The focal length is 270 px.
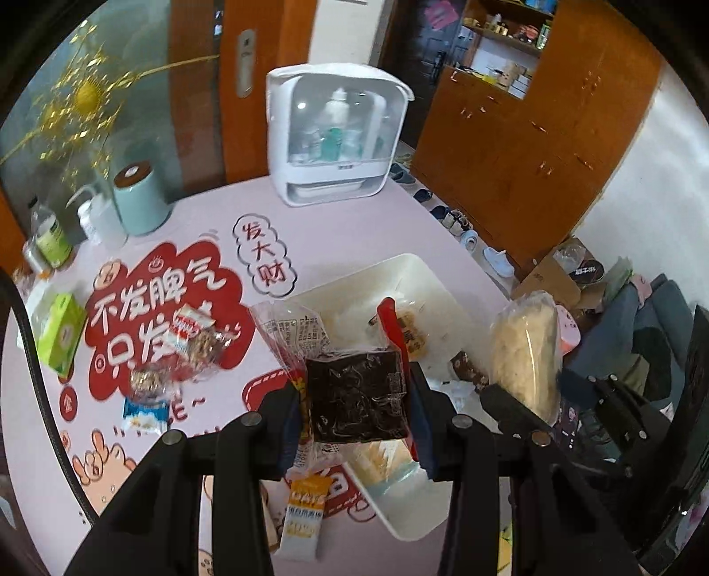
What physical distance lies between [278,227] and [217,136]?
283 mm

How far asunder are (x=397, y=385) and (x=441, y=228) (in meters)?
0.573

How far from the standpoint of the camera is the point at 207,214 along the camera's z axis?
0.502m

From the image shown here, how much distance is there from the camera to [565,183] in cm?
111.4

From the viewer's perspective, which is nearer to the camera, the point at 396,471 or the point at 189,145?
the point at 396,471

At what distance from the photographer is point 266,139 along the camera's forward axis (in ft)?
1.771

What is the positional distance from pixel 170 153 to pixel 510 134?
5.867 feet

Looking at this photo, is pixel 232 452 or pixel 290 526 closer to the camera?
pixel 232 452

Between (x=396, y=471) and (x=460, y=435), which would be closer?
(x=460, y=435)

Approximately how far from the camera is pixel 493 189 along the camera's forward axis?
5.163ft

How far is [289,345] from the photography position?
11.1cm

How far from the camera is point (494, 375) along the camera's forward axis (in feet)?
0.447

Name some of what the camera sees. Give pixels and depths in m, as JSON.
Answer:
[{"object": "white tray", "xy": [435, 285], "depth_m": 0.386}, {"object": "dark snack packet", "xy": [357, 395], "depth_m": 0.100}, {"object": "white cabinet", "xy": [337, 133], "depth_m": 0.466}, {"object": "pink table", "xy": [213, 212], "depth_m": 0.507}]

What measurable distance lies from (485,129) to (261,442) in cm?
201.4

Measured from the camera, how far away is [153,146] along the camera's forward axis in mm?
415

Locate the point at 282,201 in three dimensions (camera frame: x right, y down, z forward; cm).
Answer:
(-15.4, -21.8, 55.9)

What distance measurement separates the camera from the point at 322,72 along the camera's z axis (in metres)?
0.340

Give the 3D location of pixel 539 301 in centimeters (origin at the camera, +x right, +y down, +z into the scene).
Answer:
(11.3, 0.1, 13.7)
